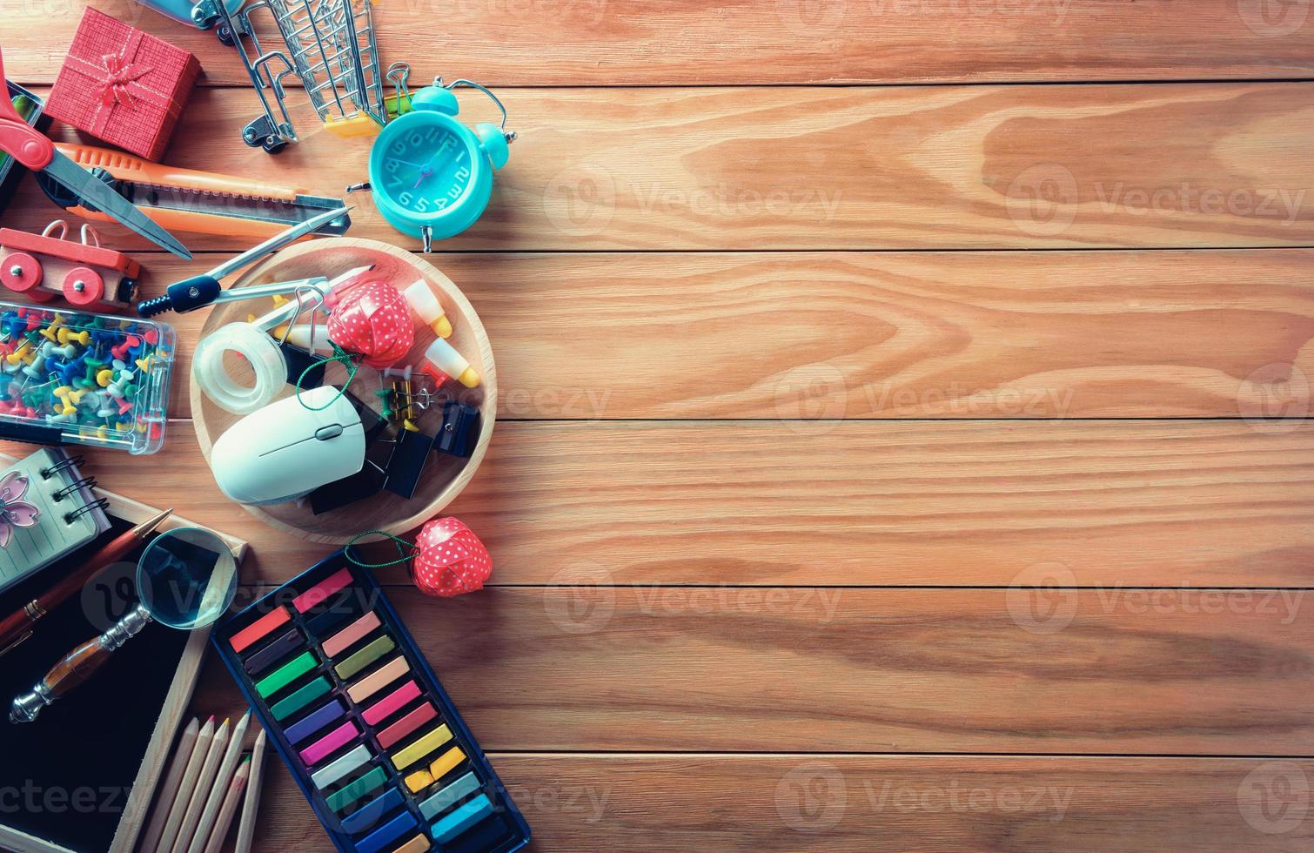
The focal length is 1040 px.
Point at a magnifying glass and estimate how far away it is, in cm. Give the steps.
Location: (162, 595)
Edge pixels: (10, 719), (224, 546)
Span in pixels = √((224 − 10)² + (719 − 546)²) = 275 px
Physical span ≈ 16.0 cm
Depth = focal length × physical span ÷ span in pixels = 1040 × 16.0 ÷ 275 = 60.5 cm
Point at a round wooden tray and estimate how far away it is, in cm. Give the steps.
Location: (365, 386)
Edge pixels: (332, 239), (396, 531)
Span in pixels = √((396 − 332)² + (531 − 239)²) = 299 px
Physical span ≈ 17.5 cm
Depth = focal length × physical span ÷ span in pixels = 1040 × 17.5 ÷ 299 = 60.9 cm
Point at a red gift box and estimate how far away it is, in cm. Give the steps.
Location: (123, 84)
Edge pixels: (67, 56), (179, 115)
Span in pixels = √((179 − 67)² + (115 − 56)²) = 127 px
Physical span ≈ 7.6 cm
Depth = focal length × physical span ÷ span in pixels = 1040 × 7.6 ÷ 127 = 62.2 cm
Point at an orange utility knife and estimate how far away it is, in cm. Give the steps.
Location: (195, 196)
Edge pixels: (40, 177), (350, 222)
Span in pixels = √((350 − 40)² + (222 − 177)²) = 313 px
Physical span ≈ 18.8 cm
Depth = focal length × physical span ÷ span in pixels = 1040 × 18.8 ÷ 313 = 62.5 cm
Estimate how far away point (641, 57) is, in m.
0.65
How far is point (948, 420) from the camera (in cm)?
64.2
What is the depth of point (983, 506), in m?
0.64
